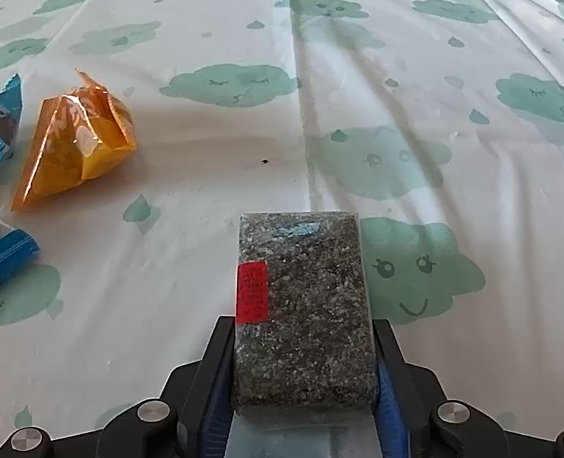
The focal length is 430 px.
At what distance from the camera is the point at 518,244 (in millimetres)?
151

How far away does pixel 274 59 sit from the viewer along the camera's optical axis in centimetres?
23.3

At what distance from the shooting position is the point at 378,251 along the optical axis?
0.496 ft

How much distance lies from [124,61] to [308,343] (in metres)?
0.214

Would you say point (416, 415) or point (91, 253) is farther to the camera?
point (91, 253)

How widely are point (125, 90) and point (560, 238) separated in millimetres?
227

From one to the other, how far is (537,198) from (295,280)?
0.404 ft

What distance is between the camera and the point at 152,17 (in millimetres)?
278

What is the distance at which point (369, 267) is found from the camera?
0.147 meters

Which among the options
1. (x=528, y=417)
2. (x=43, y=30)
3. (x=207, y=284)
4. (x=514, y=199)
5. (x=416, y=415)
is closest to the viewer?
(x=416, y=415)

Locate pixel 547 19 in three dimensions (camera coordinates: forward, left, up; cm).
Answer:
(29.4, -23.3, 18.4)

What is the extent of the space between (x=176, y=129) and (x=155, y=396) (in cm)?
12.3

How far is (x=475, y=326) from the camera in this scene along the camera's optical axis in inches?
5.17

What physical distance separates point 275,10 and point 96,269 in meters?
0.221

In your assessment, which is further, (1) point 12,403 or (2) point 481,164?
(2) point 481,164

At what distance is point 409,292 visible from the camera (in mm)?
140

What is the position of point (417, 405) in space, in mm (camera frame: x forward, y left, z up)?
(81, -28, -37)

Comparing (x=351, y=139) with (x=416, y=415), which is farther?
(x=351, y=139)

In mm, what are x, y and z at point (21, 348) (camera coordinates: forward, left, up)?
(127, 92, -42)

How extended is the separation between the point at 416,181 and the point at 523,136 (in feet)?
0.248

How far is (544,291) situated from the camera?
0.451ft

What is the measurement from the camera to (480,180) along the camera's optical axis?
0.172 meters

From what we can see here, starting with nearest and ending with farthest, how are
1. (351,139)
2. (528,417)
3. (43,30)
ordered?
(528,417)
(351,139)
(43,30)
